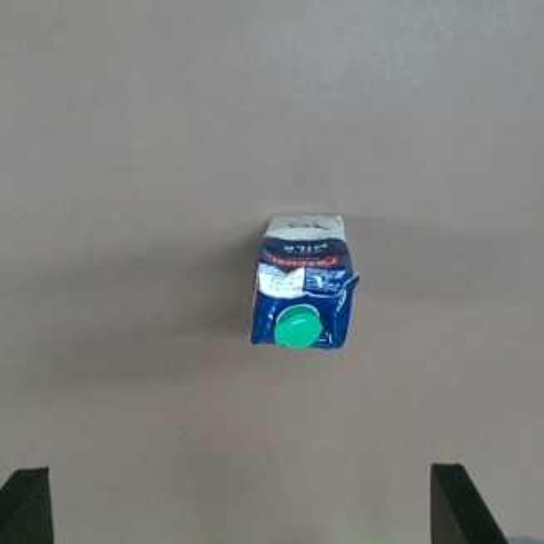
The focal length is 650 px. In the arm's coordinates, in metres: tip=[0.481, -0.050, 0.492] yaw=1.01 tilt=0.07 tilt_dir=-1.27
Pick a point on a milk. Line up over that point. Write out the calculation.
Milk: pixel (305, 290)
Spot straight below the gripper: (288, 232)
Error right in the image: about 0.014 m
Error up in the image: about -0.026 m
Image right, in the arm's axes = (cos(yaw), sin(yaw)) = (cos(1.01), sin(1.01)) = (0.532, 0.847)
Image up, in the arm's axes = (-sin(yaw), cos(yaw)) = (-0.847, 0.532)
Move = error right * image right + error up * image up = 0.014 * (0.532, 0.847) + (-0.026) * (-0.847, 0.532) = (0.029, -0.002) m
New position = tip + move = (0.481, -0.050) + (0.029, -0.002) = (0.510, -0.052) m
Distance to move = sqrt(0.029^2 + (-0.002)^2) = 0.029 m
Lined up before moving (within 0.02 m)? 0.029 >= 0.02, so no
